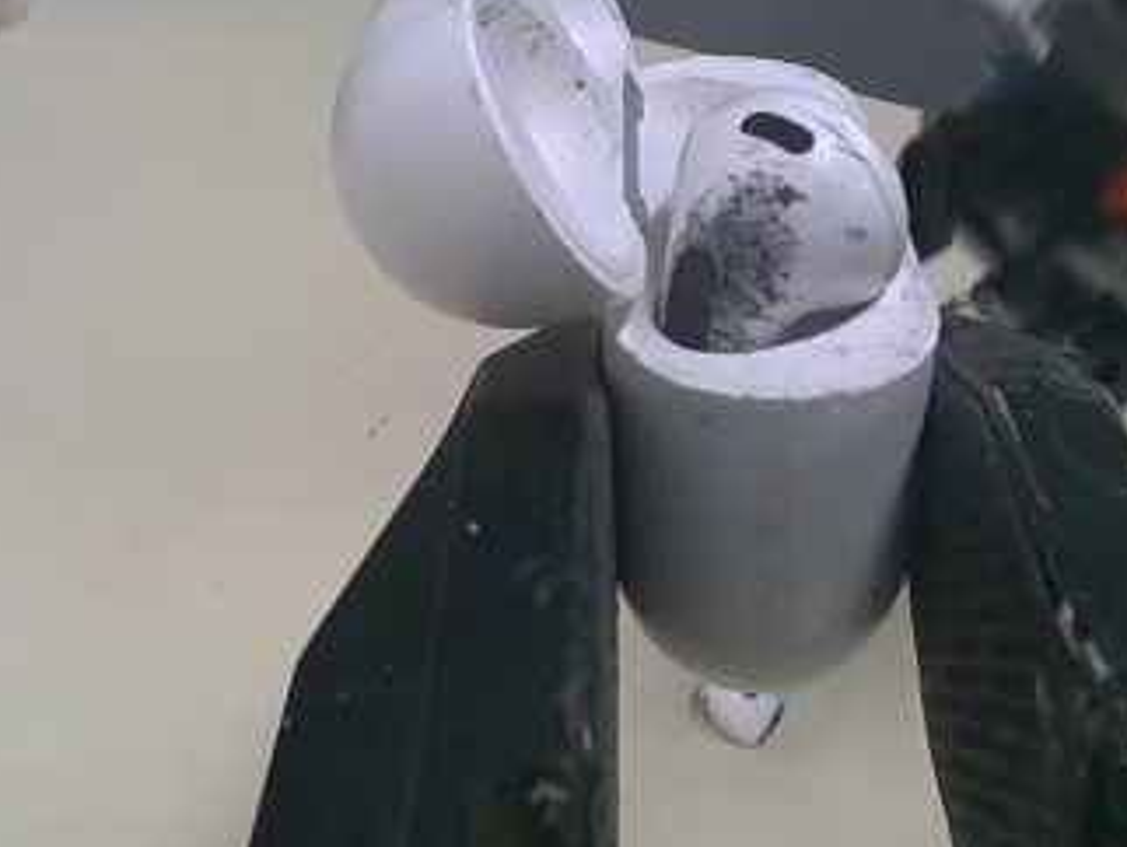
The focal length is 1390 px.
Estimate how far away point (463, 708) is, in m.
0.061
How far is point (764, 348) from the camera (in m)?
0.079
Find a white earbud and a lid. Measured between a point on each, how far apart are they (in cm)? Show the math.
White earbud: at (789, 218), depth ≈ 8.2 cm
Lid: at (484, 120), depth ≈ 7.6 cm
Offset across the image ≈ 1.8 cm
Depth offset = 8.2 − 7.6 = 0.6 cm
Total distance = √(offset across the image² + depth offset²) = √(1.8² + 0.6²) = 1.9 cm
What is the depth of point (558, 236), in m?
0.078
